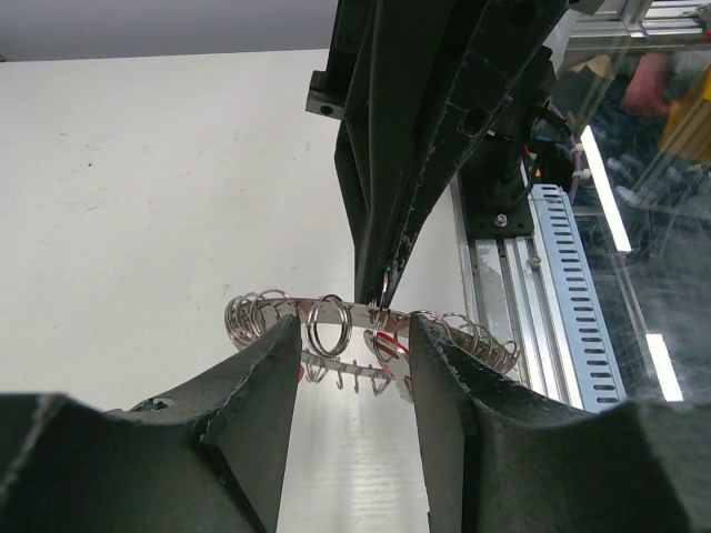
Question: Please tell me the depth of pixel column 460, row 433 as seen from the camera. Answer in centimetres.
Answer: Roughly 7.4 centimetres.

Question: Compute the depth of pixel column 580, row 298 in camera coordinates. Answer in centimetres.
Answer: 41.9 centimetres or so.

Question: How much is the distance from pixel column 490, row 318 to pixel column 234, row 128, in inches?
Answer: Best guess: 15.4 inches.

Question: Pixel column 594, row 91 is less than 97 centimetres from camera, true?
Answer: Yep

